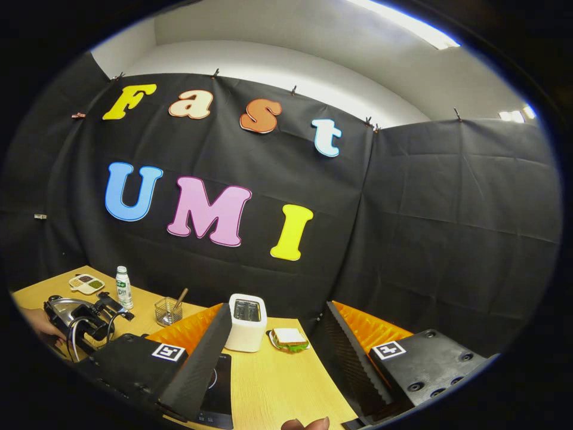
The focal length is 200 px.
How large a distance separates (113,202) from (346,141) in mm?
1446

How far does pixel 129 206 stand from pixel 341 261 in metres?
1.240

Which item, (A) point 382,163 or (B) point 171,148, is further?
(A) point 382,163

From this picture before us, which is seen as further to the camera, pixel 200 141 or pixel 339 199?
pixel 339 199

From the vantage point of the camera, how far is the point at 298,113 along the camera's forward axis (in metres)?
1.064

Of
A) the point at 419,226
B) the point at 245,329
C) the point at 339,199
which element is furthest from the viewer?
the point at 339,199

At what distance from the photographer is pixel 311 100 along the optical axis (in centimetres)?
113.3

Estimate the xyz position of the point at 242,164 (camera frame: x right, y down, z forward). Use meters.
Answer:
(-0.223, -0.295, 0.937)

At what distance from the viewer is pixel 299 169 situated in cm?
102.2

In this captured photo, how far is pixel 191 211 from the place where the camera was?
85.4 centimetres

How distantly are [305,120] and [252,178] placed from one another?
563 mm

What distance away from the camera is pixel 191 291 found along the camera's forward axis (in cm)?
82.4

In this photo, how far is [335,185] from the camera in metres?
1.084

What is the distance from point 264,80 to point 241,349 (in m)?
1.789

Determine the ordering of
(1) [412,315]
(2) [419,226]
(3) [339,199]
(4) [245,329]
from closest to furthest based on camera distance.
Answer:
(4) [245,329], (1) [412,315], (2) [419,226], (3) [339,199]

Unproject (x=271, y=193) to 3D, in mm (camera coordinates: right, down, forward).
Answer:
(-77, -126, 970)

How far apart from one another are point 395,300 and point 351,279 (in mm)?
311

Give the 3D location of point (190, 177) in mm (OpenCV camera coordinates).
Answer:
(-480, -215, 859)

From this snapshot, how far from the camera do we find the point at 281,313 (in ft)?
3.164

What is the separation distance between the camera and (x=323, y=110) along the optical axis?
1.137m

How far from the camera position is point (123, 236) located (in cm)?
72.0

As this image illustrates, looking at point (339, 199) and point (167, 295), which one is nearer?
point (167, 295)

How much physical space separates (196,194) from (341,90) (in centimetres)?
169.0
